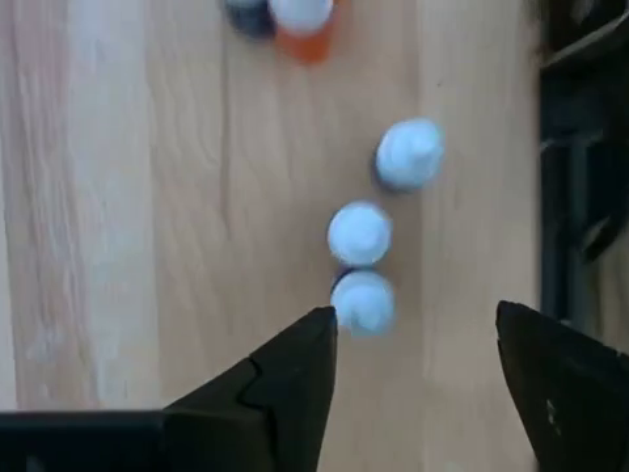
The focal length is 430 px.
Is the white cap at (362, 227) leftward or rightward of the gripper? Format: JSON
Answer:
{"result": "left"}
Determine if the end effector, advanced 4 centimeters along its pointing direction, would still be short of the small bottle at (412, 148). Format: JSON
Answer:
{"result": false}
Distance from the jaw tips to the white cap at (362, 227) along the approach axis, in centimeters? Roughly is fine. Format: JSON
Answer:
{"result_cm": 2}
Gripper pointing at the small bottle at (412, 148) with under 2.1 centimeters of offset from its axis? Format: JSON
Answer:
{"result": false}
